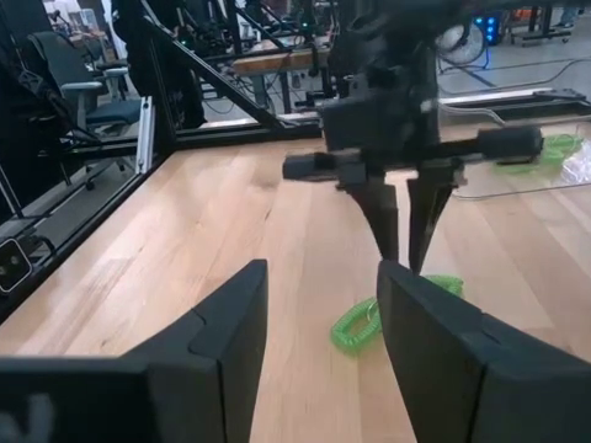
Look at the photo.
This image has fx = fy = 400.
If I drew a straight line from the spot at pixel [367, 97] to the spot at pixel [21, 22], how long would it be? Use mm.
Answer: 3717 mm
For this image, determine the depth of the spot at pixel [21, 22]. Use mm.
Answer: 2944 mm
How far does the spot at pixel [587, 192] sit from the spot at pixel [249, 62]? Use mm.
Answer: 1815 mm
What margin of depth does the spot at pixel [249, 62] have over the spot at pixel [587, 192]? Use mm.
Answer: 1547 mm
distance camera the spot at pixel [468, 334]
Use mm.
Answer: 67 mm
